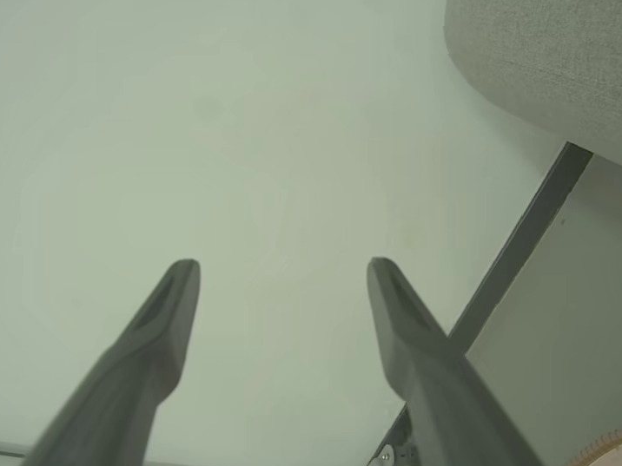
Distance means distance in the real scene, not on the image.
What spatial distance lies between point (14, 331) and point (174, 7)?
53.6 cm

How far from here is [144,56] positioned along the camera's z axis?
48.3 cm

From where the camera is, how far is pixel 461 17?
391mm

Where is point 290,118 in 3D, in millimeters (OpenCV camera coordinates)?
(-26, -142, 536)

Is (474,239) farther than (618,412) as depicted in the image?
Yes

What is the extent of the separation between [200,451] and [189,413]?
4.81 inches

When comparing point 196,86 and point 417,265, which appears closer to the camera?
point 196,86

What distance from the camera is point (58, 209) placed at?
555 millimetres

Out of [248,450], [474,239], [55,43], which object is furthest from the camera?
[248,450]

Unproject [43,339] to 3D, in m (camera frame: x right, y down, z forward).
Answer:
(-0.428, 0.170, 0.655)

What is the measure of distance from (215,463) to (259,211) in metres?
0.595

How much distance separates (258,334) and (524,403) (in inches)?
16.64

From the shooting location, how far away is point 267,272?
0.645 metres

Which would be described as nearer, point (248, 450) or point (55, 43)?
point (55, 43)

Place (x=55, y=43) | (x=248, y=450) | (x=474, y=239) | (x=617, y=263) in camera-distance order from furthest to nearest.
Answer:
(x=248, y=450) > (x=474, y=239) > (x=617, y=263) > (x=55, y=43)

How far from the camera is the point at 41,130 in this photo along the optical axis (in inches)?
19.89

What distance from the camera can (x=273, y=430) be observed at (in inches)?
32.62

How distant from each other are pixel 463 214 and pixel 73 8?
550mm

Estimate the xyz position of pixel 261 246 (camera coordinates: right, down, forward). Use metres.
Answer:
(-0.073, 0.020, 0.622)

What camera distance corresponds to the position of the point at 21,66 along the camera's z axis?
47.0 cm

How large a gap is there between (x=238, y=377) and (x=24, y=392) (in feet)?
1.218

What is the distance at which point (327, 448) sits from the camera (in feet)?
2.856

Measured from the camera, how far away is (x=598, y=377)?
52.7 cm
